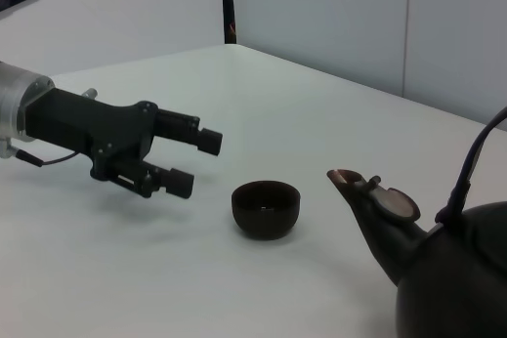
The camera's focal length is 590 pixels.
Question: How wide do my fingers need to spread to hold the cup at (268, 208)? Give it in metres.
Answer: roughly 0.050 m

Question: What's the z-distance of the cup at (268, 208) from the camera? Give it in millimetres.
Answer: About 459 mm.

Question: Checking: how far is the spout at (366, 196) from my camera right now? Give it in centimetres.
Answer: Estimated at 31.2 cm.

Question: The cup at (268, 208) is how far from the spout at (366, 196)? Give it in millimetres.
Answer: Best guess: 154 mm.

